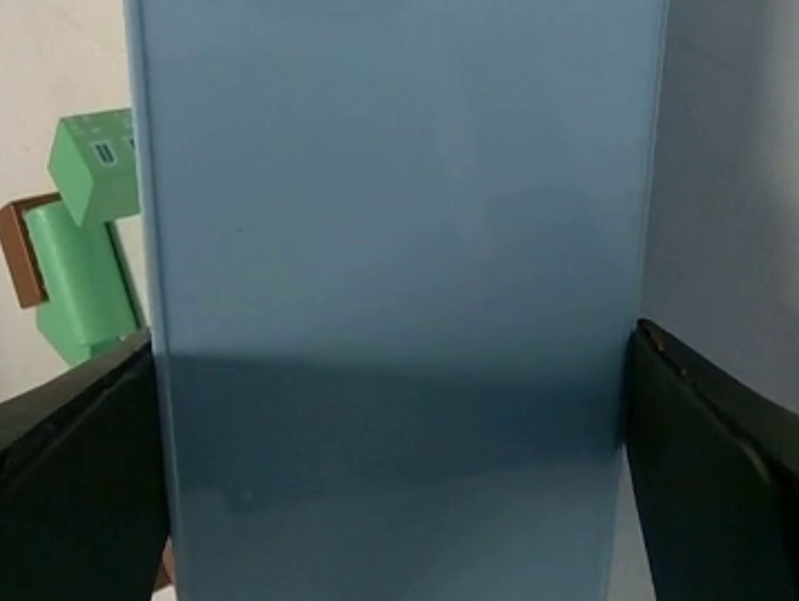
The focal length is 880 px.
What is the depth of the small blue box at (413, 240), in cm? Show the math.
Physical size ≈ 6.7 cm
Endpoints: (148, 240), (641, 240)
Size in pixels = 641 − 148 = 493 px
Depth = focal length × physical size ÷ size in pixels = 880 × 6.7 ÷ 493 = 12.0 cm
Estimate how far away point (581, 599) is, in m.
0.137
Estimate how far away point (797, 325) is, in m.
0.158
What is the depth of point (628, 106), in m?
0.117
